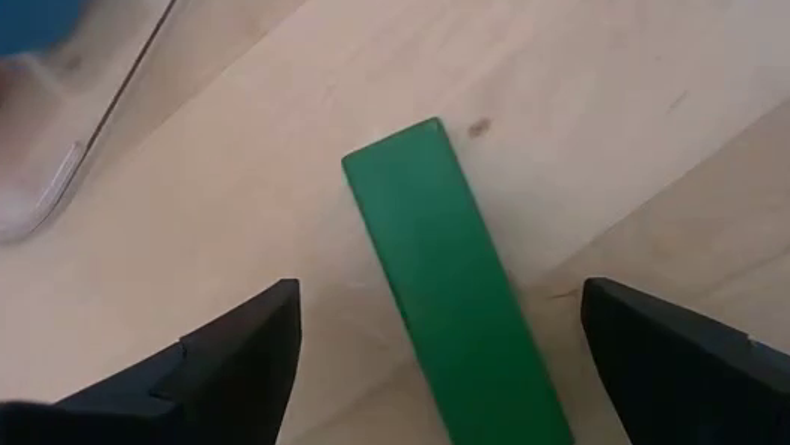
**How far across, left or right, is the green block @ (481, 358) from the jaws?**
Just about 9 millimeters to the right.

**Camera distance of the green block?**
I'd estimate 107 millimeters.

